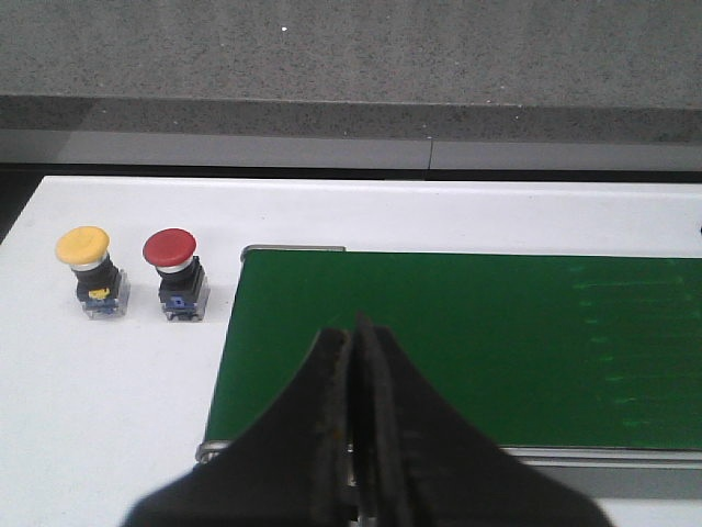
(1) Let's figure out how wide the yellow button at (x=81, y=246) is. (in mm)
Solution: 37
